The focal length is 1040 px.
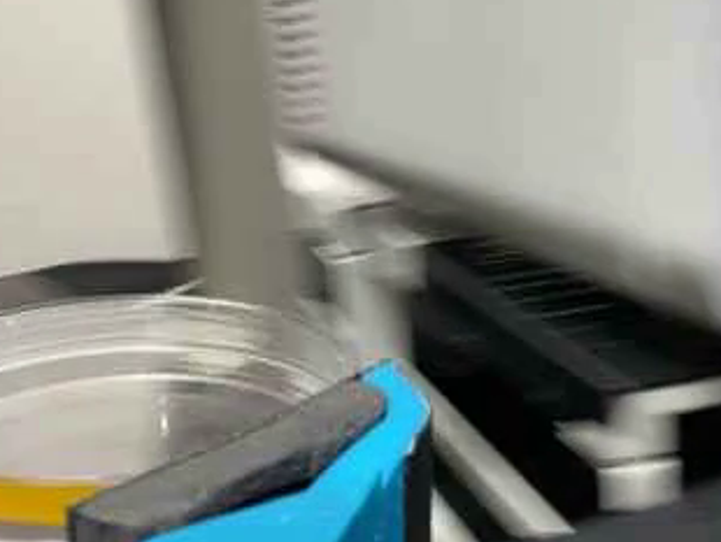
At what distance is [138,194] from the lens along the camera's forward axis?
101.0 cm

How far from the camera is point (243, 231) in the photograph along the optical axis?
308 millimetres

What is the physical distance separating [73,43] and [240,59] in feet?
2.339

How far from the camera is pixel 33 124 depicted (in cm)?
95.8

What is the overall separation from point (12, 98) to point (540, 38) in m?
0.723

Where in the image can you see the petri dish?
(112,359)

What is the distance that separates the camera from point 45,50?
942 mm

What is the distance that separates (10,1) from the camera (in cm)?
92.0

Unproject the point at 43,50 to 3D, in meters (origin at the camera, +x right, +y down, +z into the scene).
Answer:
(-0.278, -0.194, 0.941)

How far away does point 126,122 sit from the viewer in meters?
0.984

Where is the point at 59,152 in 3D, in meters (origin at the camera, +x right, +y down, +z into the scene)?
(-0.275, -0.108, 0.974)

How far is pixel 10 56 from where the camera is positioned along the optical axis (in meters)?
0.934

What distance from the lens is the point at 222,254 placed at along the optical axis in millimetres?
321

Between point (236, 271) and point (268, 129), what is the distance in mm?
47
